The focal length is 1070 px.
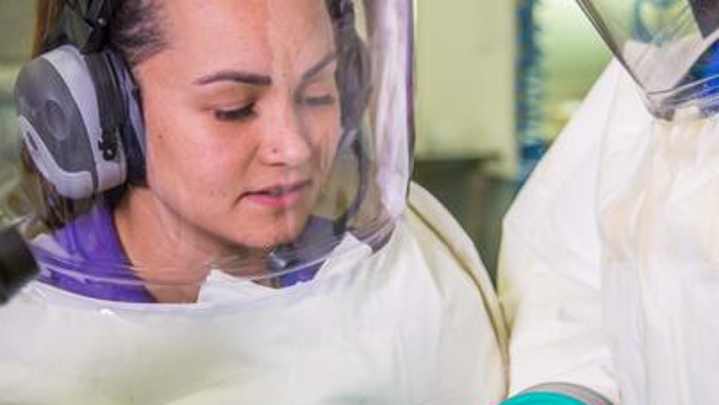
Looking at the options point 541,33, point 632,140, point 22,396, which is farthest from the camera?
point 541,33

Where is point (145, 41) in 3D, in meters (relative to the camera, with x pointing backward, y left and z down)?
(-0.87, 0.17, -0.13)

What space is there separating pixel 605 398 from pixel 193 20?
0.54 m

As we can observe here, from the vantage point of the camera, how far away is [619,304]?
3.28ft

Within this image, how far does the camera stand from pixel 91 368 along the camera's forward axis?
0.88 meters

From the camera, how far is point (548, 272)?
118cm

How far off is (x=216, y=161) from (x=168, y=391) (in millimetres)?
194

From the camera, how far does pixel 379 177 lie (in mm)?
999

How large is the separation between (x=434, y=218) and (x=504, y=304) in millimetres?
151

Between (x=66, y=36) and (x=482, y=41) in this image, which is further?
(x=482, y=41)

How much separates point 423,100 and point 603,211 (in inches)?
98.3

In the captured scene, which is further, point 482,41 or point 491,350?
point 482,41

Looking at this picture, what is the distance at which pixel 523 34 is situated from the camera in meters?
3.20

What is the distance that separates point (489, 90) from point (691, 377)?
2.48m

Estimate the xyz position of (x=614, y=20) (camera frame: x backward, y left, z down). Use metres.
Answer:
(-0.99, -0.24, -0.17)

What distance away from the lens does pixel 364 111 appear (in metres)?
0.97

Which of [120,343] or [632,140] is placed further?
[632,140]

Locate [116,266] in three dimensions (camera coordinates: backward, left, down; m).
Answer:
(-0.93, 0.20, 0.05)

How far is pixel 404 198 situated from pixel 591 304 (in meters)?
0.26

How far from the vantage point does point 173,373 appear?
2.97ft

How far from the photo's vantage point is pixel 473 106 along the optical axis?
3.40 metres

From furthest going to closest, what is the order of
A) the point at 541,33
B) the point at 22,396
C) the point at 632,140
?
1. the point at 541,33
2. the point at 632,140
3. the point at 22,396

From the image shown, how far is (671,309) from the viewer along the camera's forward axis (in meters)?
0.93
